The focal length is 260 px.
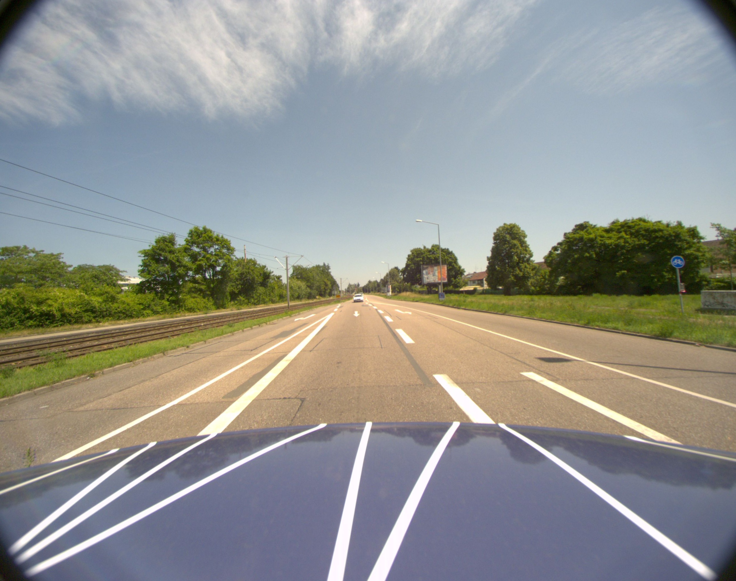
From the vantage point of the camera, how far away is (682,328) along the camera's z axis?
8.23 m

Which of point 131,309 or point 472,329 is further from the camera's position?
point 131,309

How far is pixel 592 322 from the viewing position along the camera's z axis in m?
10.00

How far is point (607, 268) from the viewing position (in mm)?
32144

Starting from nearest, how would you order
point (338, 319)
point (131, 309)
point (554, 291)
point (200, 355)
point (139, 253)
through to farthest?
point (200, 355)
point (338, 319)
point (131, 309)
point (139, 253)
point (554, 291)

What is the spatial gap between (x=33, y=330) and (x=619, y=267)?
55684 millimetres

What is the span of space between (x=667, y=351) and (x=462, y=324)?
6.69 metres

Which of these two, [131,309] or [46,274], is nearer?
[131,309]

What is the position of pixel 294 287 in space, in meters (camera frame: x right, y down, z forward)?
(-20.68, -1.53, 71.66)

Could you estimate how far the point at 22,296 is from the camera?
53.8 ft

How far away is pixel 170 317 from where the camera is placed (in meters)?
26.8

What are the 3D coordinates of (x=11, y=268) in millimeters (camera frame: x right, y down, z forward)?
(-68161, -4699, 49210)

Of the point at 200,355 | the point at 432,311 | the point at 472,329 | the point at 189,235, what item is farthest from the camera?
the point at 189,235

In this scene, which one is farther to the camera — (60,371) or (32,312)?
(32,312)

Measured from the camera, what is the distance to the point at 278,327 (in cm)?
1458

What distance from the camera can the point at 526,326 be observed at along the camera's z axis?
1147 cm

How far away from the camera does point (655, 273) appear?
29.5m

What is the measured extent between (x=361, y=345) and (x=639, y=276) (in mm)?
39193

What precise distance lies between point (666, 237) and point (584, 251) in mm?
7113

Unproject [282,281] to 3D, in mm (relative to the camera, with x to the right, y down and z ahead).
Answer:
(-20852, -2843, 61817)

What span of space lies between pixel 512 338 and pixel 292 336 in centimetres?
853

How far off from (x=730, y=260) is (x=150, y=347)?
44.0 metres

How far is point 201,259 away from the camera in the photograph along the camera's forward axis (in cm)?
3299
